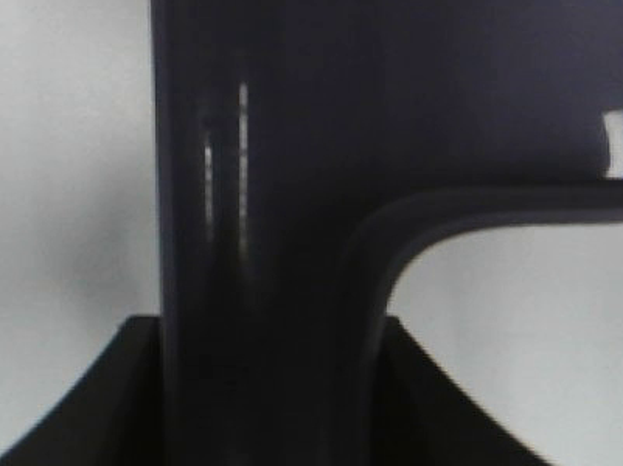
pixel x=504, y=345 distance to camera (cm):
17.0
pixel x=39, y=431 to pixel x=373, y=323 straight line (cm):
5.2
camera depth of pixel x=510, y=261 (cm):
16.6
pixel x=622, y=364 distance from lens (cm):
17.5
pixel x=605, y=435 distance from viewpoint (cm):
17.8
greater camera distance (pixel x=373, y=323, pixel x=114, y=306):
pixel x=114, y=306
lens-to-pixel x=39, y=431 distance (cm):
8.5
